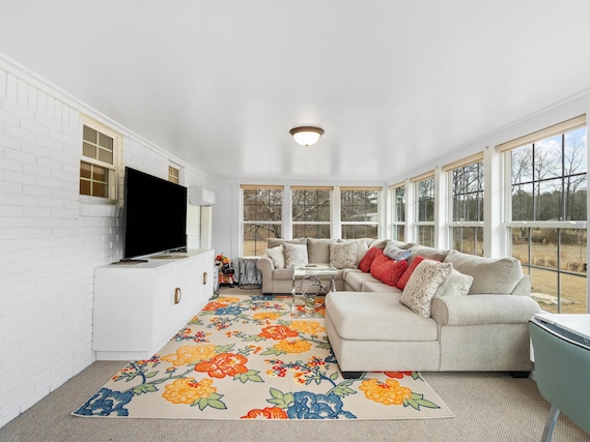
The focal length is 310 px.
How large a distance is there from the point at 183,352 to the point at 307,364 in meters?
1.21

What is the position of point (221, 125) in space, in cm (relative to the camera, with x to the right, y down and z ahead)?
(-73, -95, 309)

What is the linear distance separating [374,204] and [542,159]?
419cm

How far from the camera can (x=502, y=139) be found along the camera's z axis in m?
3.12

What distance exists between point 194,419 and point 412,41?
254 centimetres

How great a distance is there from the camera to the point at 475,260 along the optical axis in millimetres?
2927

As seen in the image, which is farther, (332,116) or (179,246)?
(179,246)

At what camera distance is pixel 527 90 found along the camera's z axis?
219cm

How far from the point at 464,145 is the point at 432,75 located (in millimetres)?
2161

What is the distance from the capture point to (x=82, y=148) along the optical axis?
2736 millimetres

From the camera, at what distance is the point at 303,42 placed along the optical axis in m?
1.63

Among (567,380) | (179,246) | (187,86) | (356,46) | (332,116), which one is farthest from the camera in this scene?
(179,246)

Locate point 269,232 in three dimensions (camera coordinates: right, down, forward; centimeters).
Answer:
(-56, 25, 679)

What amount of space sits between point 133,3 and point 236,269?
218 inches

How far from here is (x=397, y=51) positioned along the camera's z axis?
1.69m

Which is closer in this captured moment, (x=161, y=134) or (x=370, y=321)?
(x=370, y=321)

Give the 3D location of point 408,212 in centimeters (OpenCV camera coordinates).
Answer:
(209, -15, 563)

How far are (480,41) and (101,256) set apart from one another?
10.8ft

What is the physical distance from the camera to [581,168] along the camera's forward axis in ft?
7.90

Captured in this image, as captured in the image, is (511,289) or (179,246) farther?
(179,246)

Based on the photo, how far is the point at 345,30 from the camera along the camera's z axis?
4.99 ft

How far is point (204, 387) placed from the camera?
2.33 meters

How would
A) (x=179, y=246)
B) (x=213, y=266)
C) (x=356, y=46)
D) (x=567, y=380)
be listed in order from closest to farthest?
1. (x=567, y=380)
2. (x=356, y=46)
3. (x=179, y=246)
4. (x=213, y=266)
